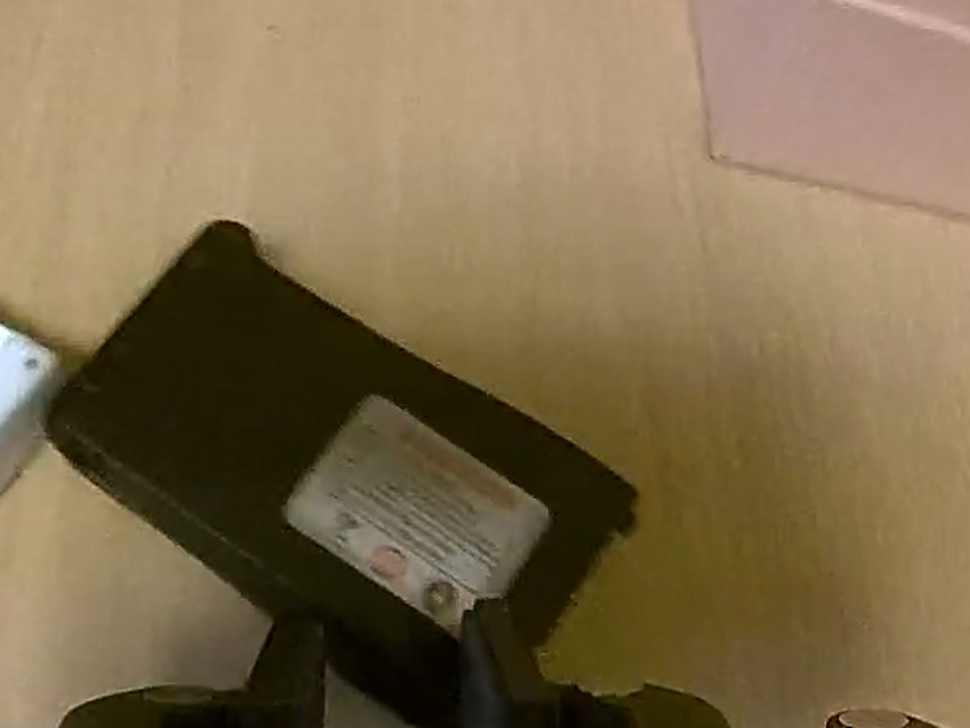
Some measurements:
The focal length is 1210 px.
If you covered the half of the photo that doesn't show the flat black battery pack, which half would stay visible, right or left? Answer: left
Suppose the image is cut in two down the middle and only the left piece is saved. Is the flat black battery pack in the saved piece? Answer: yes
